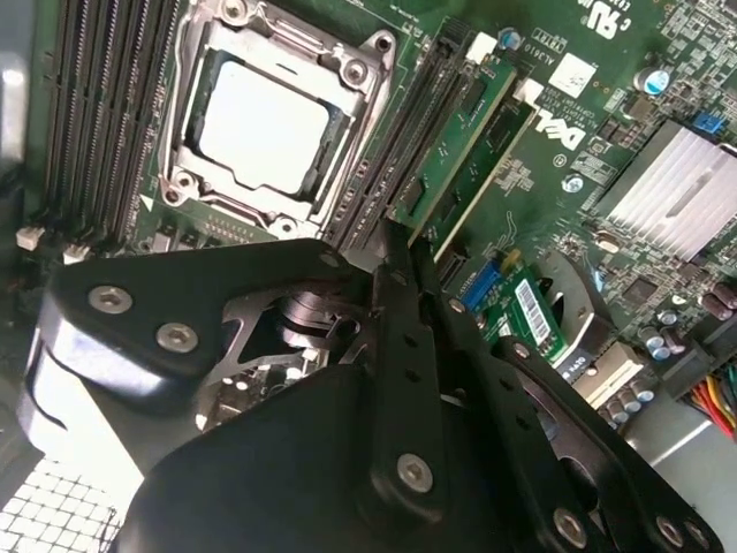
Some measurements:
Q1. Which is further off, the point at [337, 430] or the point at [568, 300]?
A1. The point at [568, 300].

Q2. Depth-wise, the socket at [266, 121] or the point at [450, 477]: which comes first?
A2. The point at [450, 477].

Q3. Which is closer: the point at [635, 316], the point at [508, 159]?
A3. The point at [508, 159].

